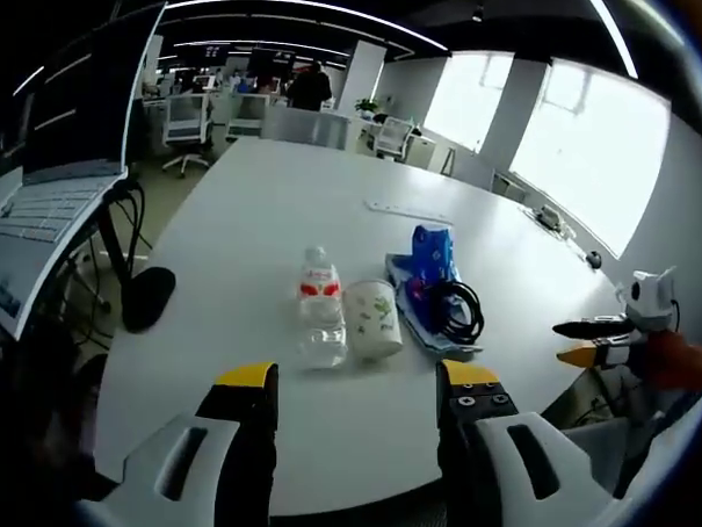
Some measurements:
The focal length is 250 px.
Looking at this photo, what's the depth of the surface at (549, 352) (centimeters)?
Somewhere near 35 cm.
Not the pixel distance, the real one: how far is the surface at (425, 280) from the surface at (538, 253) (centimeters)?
It comes to 76 cm.
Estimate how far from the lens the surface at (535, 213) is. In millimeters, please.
Somewhere near 1415 mm.
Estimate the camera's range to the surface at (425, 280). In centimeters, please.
The depth is 36 cm.
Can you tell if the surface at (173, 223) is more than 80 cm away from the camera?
no
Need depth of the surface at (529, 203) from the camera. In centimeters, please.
Estimated at 217 cm.
